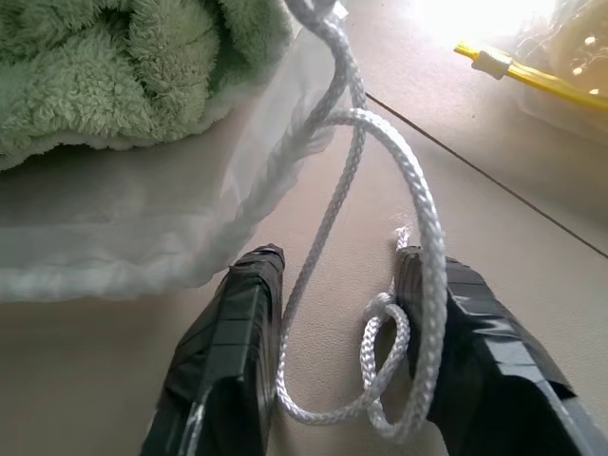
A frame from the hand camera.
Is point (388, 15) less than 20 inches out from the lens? Yep.
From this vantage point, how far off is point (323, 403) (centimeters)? Approximately 8.8 centimeters.
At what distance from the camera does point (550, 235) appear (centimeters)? Approximately 12.5 centimeters.
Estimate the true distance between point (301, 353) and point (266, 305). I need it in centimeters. Approximately 3.2 centimeters.
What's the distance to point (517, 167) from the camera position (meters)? Approximately 0.144 meters.
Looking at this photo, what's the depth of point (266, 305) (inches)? Approximately 2.8 inches.
